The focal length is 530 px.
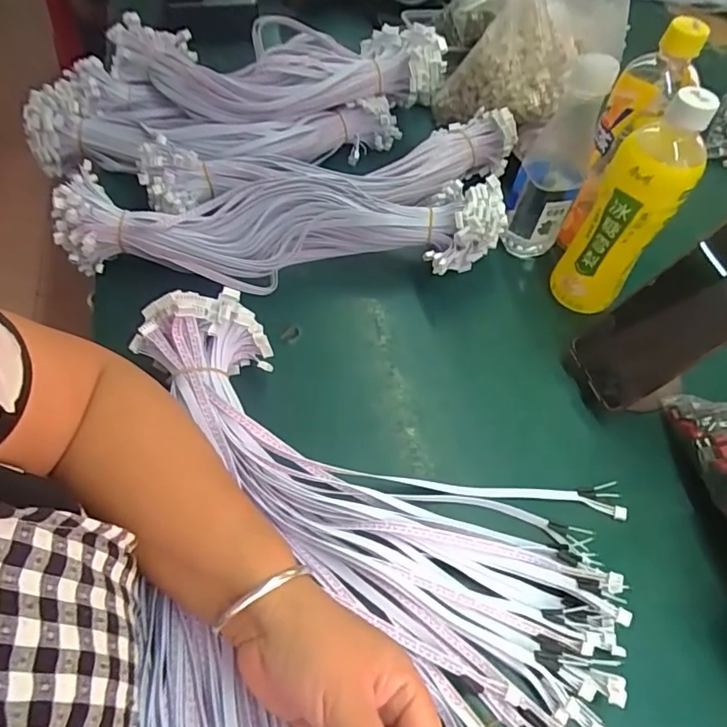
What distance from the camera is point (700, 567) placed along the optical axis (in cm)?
38.7

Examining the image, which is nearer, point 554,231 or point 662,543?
point 662,543

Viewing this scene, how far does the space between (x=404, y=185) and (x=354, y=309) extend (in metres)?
0.157

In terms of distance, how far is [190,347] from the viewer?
40.3 cm

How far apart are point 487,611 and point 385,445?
14.0cm

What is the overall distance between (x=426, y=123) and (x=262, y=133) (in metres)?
0.235

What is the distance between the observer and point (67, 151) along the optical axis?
0.571 meters

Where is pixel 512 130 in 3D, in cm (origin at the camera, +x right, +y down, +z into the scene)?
(16.5, -25.7, 58.1)

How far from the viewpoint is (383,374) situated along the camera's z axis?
18.26 inches

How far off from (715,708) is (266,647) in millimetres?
294

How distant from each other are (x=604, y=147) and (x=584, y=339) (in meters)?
0.176

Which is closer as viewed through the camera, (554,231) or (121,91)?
(554,231)

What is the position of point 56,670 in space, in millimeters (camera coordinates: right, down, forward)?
(-121, 120, 206)

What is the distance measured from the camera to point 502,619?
348mm

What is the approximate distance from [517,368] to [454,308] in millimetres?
88

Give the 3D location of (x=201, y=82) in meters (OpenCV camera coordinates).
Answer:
(-0.173, -0.301, 0.561)

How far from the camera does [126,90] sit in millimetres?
594

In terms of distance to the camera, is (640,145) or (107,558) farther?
(640,145)

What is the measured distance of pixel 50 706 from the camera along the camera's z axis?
0.200 meters

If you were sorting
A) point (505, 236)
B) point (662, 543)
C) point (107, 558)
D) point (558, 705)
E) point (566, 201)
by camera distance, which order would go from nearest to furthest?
point (107, 558) < point (558, 705) < point (662, 543) < point (566, 201) < point (505, 236)

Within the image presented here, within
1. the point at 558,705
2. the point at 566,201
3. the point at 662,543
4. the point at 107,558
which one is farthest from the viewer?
the point at 566,201

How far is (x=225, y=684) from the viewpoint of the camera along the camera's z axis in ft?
1.001

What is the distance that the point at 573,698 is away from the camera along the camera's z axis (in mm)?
325
